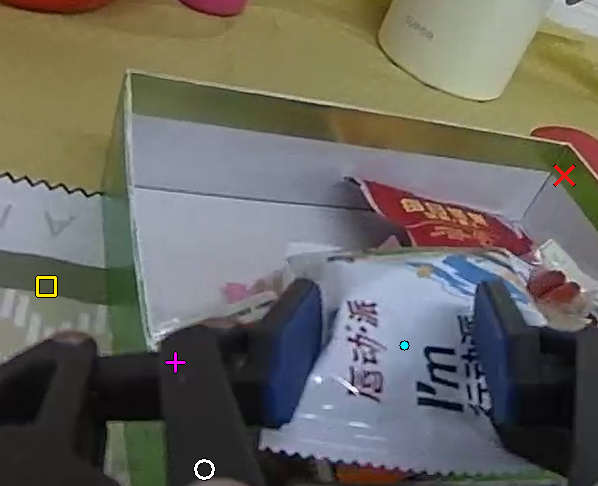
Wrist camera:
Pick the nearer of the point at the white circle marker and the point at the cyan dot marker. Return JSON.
{"value": "point at the white circle marker"}

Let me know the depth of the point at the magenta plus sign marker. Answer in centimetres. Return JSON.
{"value_cm": 9.6}

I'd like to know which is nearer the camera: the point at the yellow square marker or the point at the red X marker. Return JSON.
{"value": "point at the yellow square marker"}

